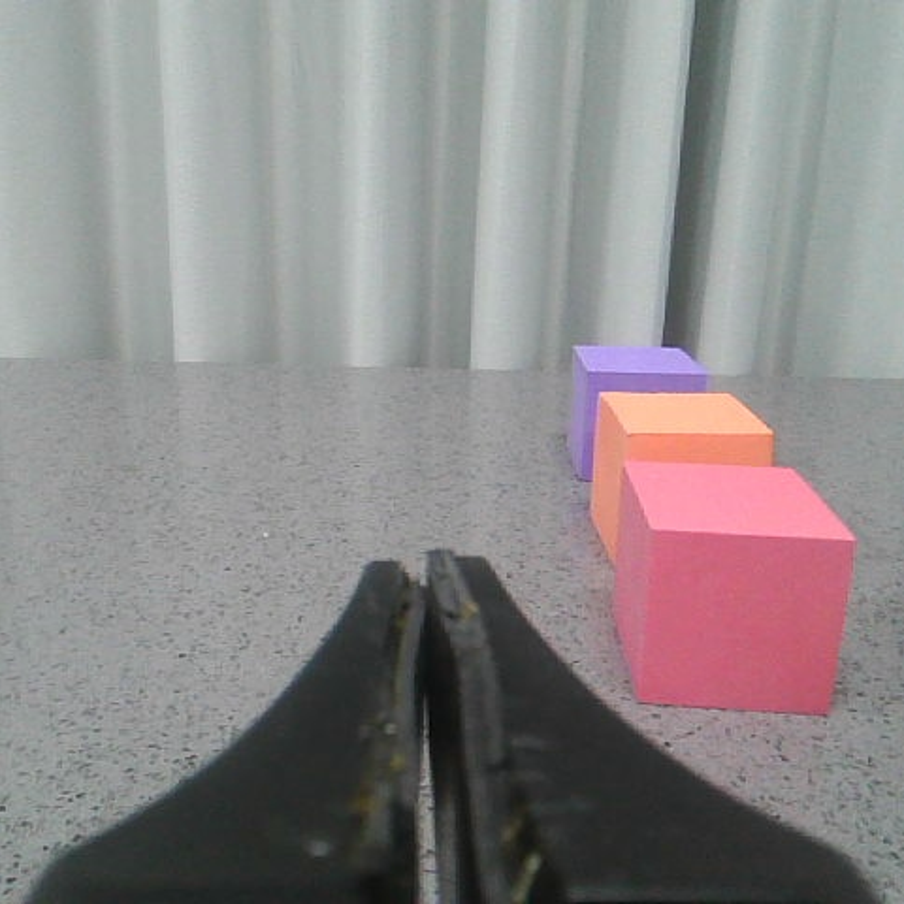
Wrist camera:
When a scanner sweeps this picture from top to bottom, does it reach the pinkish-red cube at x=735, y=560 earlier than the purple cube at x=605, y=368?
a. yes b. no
b.
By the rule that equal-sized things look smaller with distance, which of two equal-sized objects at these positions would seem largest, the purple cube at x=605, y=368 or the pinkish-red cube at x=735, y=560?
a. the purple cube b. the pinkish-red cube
b.
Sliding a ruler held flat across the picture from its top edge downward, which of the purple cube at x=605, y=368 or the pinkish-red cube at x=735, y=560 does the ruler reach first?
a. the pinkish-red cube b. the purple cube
b.
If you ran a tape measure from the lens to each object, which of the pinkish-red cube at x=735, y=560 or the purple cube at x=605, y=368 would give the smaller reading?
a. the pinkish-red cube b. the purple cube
a.
